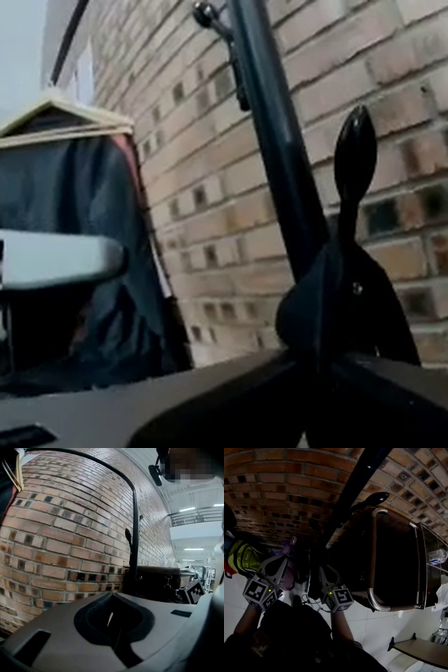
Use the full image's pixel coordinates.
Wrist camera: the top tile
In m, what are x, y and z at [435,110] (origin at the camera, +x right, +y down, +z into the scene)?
(0.231, -0.128, 0.252)

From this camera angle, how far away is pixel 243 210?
529mm

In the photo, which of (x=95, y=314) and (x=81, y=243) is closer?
(x=81, y=243)

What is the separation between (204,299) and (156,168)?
341mm

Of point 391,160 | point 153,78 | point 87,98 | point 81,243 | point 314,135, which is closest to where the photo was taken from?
point 81,243

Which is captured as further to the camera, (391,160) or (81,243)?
(391,160)

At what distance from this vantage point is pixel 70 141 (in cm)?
78.6

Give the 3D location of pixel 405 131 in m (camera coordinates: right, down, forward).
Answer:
(0.209, -0.109, 0.286)

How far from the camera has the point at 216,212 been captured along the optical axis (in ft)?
1.935

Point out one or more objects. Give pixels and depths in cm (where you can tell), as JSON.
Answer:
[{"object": "rack hook", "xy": [355, 153], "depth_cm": 11.3}, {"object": "thin black strap", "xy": [335, 297]}, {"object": "hanger", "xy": [54, 133]}]

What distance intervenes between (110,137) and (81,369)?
1.988 ft

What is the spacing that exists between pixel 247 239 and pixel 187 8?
535mm

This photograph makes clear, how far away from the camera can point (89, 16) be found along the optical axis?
116.3 cm

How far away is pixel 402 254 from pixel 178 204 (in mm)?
509

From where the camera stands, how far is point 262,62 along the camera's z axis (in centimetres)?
15.0

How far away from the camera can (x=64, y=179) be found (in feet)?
2.484

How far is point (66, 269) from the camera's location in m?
0.184

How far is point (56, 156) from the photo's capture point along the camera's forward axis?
2.510ft
